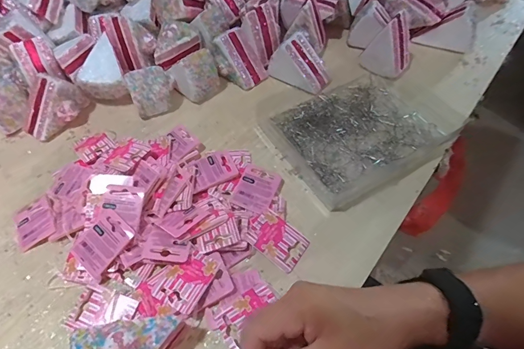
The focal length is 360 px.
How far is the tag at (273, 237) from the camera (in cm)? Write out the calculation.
Edges: (249, 218), (301, 258)
Physical size ~ 7.1 cm
Size in pixels = sqrt((301 - 249)**2 + (258 - 218)**2) = 66 px
Depth = focal length * physical size / size in pixels = 360 * 7.1 / 66 = 38.7 cm
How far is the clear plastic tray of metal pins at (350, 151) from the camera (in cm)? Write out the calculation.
Edges: (300, 178), (436, 96)
Physical size ~ 21.8 cm
Size in pixels = sqrt((436 - 300)**2 + (178 - 96)**2) = 159 px
Depth = focal length * physical size / size in pixels = 360 * 21.8 / 159 = 49.4 cm
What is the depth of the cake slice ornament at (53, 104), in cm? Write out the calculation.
Edges: (68, 81), (38, 140)
Physical size ~ 9.4 cm
Size in pixels = sqrt((68 - 38)**2 + (140 - 81)**2) = 66 px
Depth = focal length * physical size / size in pixels = 360 * 9.4 / 66 = 51.3 cm
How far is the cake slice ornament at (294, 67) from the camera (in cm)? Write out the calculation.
Edges: (281, 43), (318, 93)
Physical size ~ 9.4 cm
Size in pixels = sqrt((318 - 281)**2 + (93 - 43)**2) = 62 px
Depth = focal length * physical size / size in pixels = 360 * 9.4 / 62 = 54.6 cm
